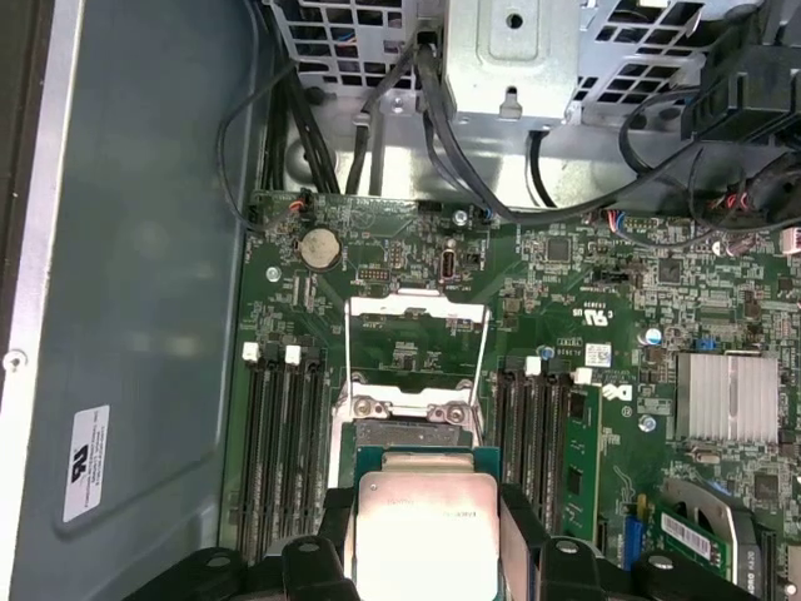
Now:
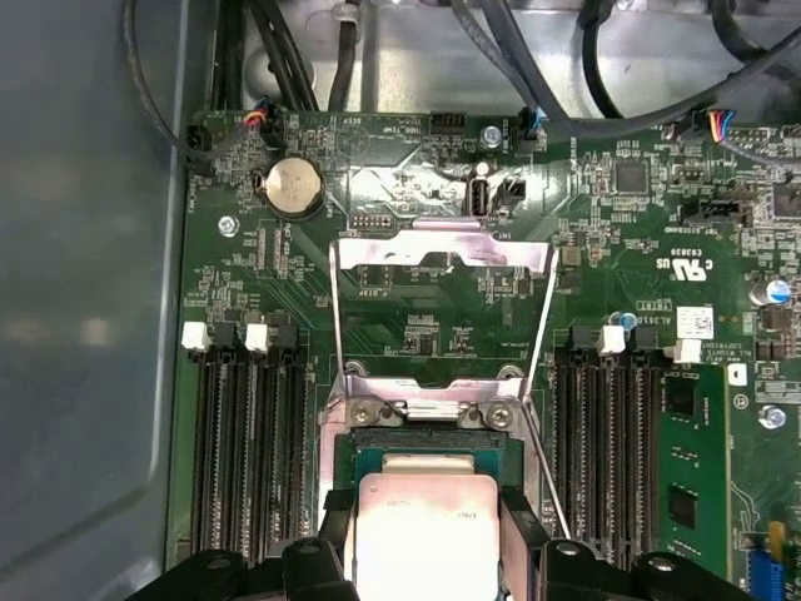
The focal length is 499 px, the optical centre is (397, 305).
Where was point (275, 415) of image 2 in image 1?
[301, 407]
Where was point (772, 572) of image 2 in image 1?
[636, 528]
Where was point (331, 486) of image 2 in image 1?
[337, 460]
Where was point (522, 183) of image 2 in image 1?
[478, 254]
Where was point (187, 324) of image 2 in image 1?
[246, 344]
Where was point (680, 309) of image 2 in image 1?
[587, 345]
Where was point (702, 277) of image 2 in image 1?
[605, 323]
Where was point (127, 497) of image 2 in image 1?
[203, 457]
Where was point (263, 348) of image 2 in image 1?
[296, 362]
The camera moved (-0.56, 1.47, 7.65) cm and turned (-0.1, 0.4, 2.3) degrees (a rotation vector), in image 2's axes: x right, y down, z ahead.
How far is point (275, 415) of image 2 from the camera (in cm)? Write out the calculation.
Match in image 1: (301, 407)
Lens distortion: small
Without the rotation = (301, 407) rotated by (0.1, -0.4, -2.3) degrees = (302, 410)
Shift in x = 302 - 275 = 27 px
Pixels from centre = 302 - 397 = -95 px
Depth = (focal length * move right - pixels from centre * move ahead) / shift = (499 * (-0.56) - (-95) * 7.65) / 27 = (-279.44 - (-726.75)) / 27 = 447.31 / 27 = 16.6 cm
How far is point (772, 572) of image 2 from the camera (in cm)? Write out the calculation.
Match in image 1: (636, 528)
Lens distortion: small
Without the rotation = (636, 528) rotated by (0.1, -0.4, -2.3) degrees = (640, 517)
Shift in x = 640 - 772 = -132 px
Pixels from centre = 640 - 397 = 243 px
Depth = (focal length * move right - pixels from centre * move ahead) / shift = (499 * (-0.56) - 243 * 7.65) / (-132) = (-279.44 - 1858.95) / (-132) = -2138.39 / (-132) = 16.2 cm
